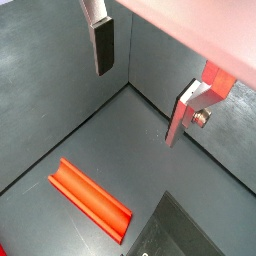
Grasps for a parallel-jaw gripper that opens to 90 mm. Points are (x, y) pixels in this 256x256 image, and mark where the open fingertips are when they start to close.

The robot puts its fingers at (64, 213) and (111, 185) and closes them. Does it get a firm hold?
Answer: Yes

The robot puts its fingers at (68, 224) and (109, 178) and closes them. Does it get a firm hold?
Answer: Yes

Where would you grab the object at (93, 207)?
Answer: [[78, 220], [99, 179]]

